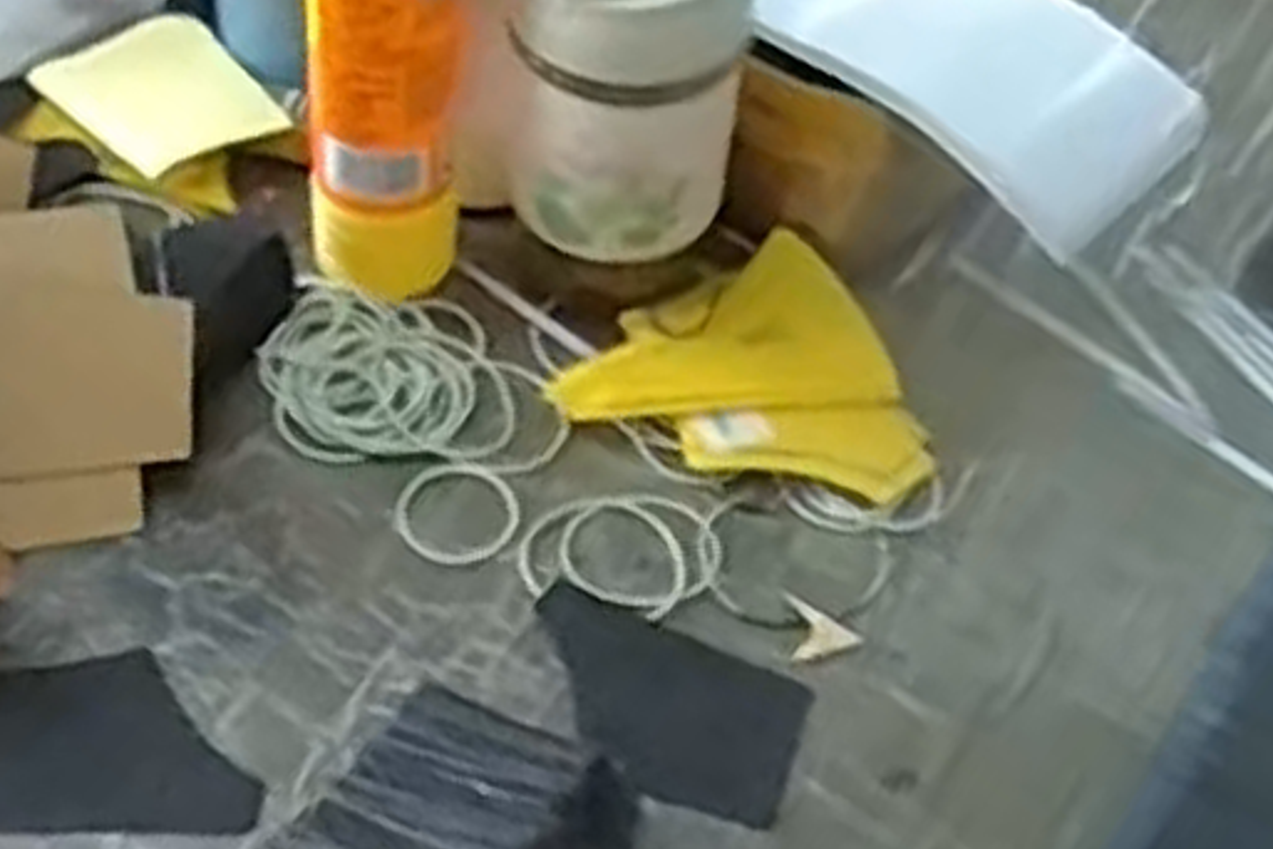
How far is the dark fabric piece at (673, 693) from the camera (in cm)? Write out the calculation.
Opposite edges: (536, 608), (807, 721)
Real size: about 9.4 cm
Size in the image = sqrt((807 - 536)^2 + (721 - 608)^2) = 294 px
Focal length: about 1730 px
Depth = focal length * real size / size in the image = 1730 * 9.4 / 294 = 55.3 cm
